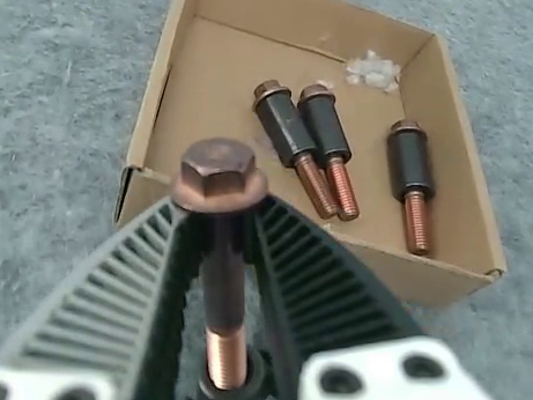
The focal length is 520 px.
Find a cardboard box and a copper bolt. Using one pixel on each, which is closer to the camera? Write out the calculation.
Cardboard box: at (244, 27), depth ≈ 31.0 cm
Copper bolt: at (311, 177), depth ≈ 24.3 cm
Compare the depths: 24.3 < 31.0
Closer to the camera: copper bolt
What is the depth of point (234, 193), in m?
0.109
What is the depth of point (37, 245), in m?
0.194
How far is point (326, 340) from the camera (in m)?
0.080
